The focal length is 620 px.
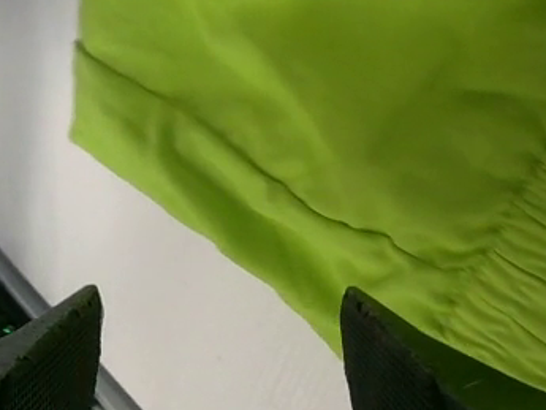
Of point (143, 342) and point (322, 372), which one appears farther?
point (143, 342)

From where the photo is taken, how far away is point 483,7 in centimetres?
18.1

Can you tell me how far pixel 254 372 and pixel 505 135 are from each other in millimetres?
205

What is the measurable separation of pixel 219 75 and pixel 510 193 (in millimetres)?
133

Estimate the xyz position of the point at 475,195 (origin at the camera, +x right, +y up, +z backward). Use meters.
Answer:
(0.062, 0.003, -0.195)

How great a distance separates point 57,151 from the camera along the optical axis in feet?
1.350

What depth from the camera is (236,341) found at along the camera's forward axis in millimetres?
343

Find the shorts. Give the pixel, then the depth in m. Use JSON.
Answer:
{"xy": [405, 43], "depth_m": 0.200}

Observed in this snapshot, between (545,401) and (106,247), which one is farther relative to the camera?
(106,247)

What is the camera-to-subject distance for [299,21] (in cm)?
22.5

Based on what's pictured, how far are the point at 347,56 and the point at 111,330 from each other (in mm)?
291

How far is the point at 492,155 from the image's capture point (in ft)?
0.623

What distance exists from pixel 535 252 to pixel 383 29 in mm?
83

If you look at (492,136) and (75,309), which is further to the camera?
(492,136)

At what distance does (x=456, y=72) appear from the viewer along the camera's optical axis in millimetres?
193

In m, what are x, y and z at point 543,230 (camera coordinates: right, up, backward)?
(0.077, -0.007, -0.182)

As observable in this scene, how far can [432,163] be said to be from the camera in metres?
0.205

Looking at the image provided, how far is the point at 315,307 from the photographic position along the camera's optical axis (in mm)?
262
